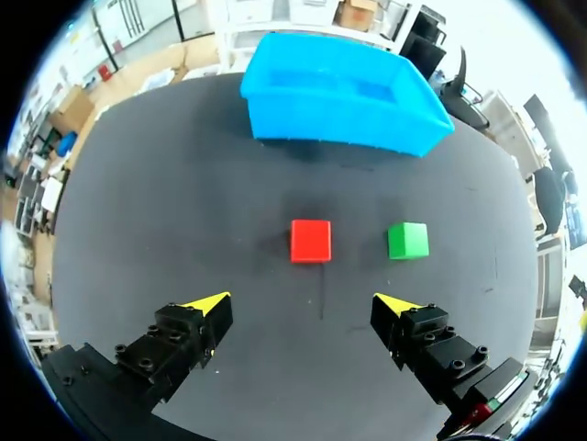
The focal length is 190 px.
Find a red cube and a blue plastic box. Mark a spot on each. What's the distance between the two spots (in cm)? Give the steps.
Red cube: at (310, 241), depth ≈ 14.4 cm
Blue plastic box: at (339, 125), depth ≈ 17.7 cm
Difference across the image ≈ 11.8 cm
Depth difference = 17.7 − 14.4 = 3.3 cm
Total distance = √(difference across the image² + depth difference²) = √(11.8² + 3.3²) = 12.3 cm
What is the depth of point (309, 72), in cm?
23.5
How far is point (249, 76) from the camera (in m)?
0.135
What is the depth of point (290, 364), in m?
0.141
